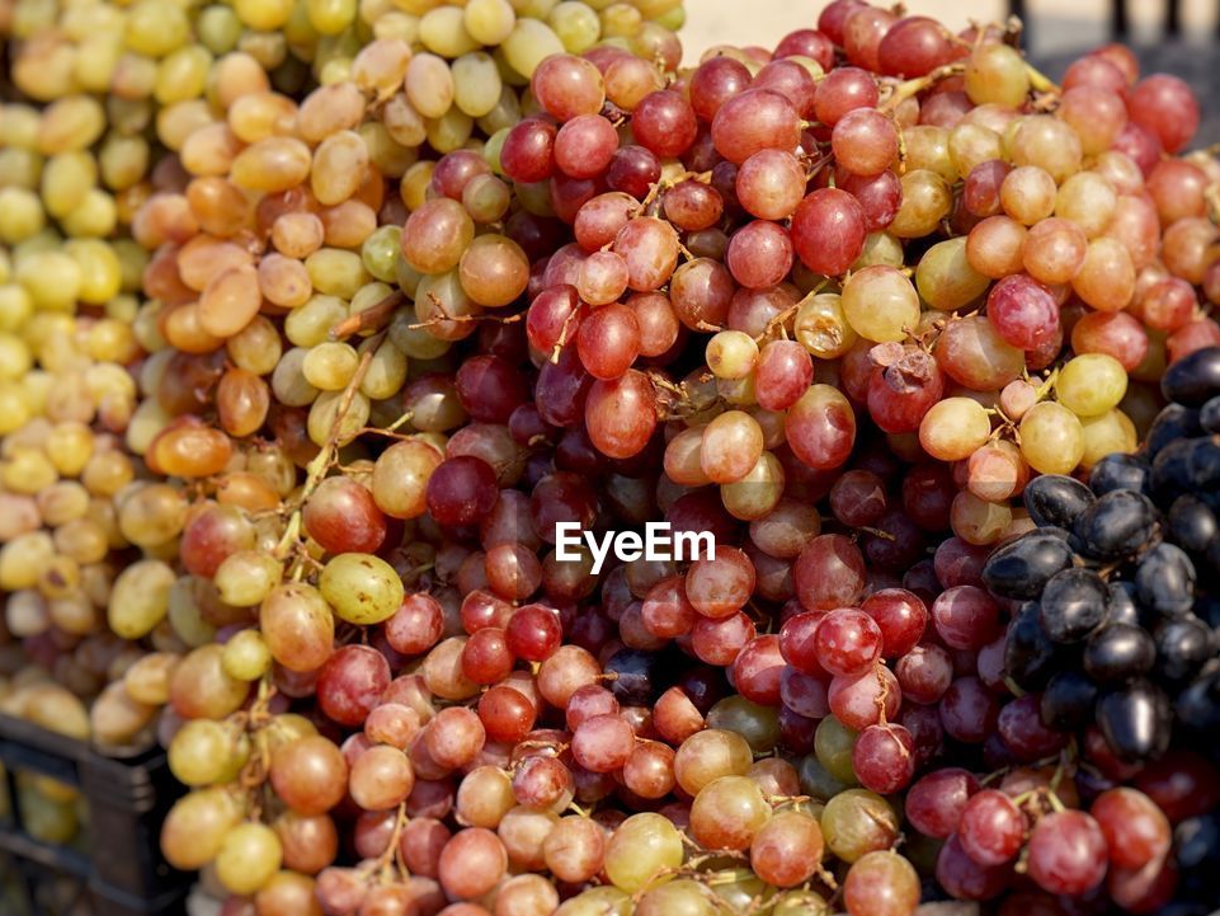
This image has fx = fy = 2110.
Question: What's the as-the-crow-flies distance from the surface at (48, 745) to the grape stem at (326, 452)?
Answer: Close to 19.6 cm.

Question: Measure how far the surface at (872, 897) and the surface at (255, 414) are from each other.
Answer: My estimate is 30.8 cm.

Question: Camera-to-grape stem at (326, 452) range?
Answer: Close to 74.7 cm.

